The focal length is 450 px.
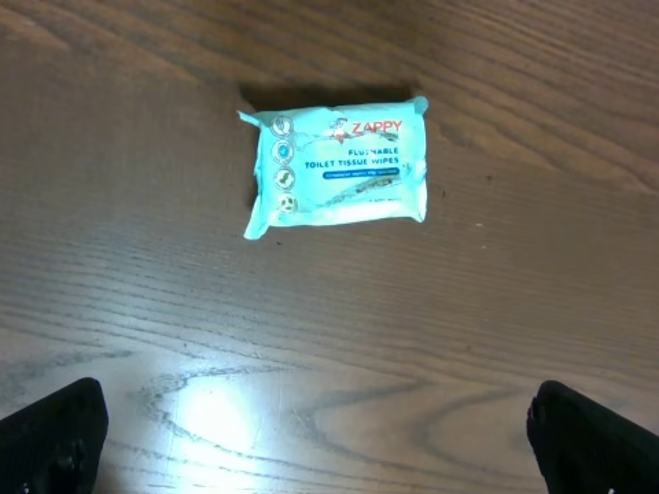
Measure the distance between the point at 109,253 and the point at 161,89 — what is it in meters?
0.108

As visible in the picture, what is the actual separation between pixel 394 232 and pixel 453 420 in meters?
0.167

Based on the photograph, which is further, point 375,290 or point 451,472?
point 451,472

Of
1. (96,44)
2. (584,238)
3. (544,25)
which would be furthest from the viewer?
(584,238)

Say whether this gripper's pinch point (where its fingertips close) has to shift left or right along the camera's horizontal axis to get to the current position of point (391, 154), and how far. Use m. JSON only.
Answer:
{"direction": "right", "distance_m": 0.043}

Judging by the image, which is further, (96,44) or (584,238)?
(584,238)

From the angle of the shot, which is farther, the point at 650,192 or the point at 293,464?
the point at 650,192

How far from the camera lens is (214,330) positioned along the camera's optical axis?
305mm

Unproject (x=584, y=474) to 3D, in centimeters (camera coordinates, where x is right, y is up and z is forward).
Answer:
(4.5, -4.1, 8.0)

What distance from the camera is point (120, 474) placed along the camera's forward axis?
307mm

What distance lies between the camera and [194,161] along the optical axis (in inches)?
11.14

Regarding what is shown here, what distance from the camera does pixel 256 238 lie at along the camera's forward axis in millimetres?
289

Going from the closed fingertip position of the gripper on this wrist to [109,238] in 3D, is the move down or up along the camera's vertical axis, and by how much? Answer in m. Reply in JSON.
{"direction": "up", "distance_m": 0.040}

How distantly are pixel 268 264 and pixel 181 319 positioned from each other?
69 millimetres

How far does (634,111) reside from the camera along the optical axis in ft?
1.174

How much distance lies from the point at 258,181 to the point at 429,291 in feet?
0.511

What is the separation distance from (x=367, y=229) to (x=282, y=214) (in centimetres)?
7.3

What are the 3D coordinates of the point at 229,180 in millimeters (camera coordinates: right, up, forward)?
(-65, 44, 290)

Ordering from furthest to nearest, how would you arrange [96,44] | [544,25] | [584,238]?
[584,238] > [544,25] > [96,44]

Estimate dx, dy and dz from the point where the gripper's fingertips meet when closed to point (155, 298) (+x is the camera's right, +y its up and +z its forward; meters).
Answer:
(-0.111, 0.000, 0.197)

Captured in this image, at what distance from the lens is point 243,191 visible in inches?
11.57

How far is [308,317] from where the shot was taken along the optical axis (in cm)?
32.0

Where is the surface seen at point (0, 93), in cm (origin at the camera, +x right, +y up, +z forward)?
(-19.1, 8.9, 25.0)

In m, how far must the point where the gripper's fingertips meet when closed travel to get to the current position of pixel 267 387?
0.240

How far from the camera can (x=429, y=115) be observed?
1.037ft

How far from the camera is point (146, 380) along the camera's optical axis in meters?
0.300
